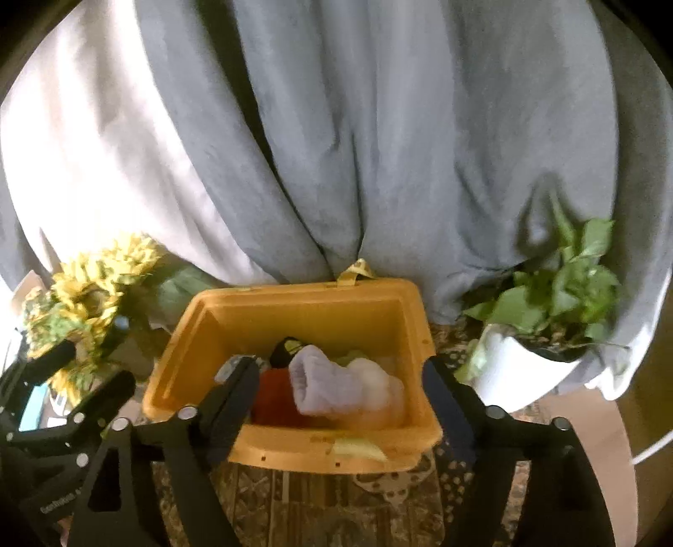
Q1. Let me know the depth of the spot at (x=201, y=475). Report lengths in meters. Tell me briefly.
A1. The range from the camera to the spot at (x=201, y=475) is 0.047 metres.

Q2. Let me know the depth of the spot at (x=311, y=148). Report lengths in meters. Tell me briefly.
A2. The range from the camera to the spot at (x=311, y=148) is 0.231 metres.

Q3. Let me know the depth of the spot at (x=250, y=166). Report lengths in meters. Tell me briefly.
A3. The range from the camera to the spot at (x=250, y=166) is 0.224 metres.

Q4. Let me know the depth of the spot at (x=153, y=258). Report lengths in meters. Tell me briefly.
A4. The range from the camera to the spot at (x=153, y=258) is 0.268 metres.

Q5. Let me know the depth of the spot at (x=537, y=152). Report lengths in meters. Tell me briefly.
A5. The range from the camera to the spot at (x=537, y=152) is 0.178 metres.

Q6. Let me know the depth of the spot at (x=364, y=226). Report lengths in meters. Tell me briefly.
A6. The range from the camera to the spot at (x=364, y=226) is 0.300 metres.

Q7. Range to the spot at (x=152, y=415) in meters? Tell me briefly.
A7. Relative to the camera, the spot at (x=152, y=415) sits at a depth of 0.187 metres.

